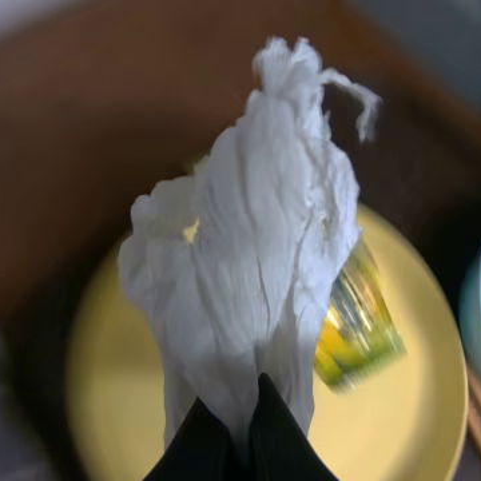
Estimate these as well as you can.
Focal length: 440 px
| gripper centering move for the plate seen at 388,425 (meters; use signs: + is right and down) | (+0.078, +0.105) |
| the plate seen at 388,425 forward separation from the jaw tips along the gripper's axis (meters) | 0.082 |
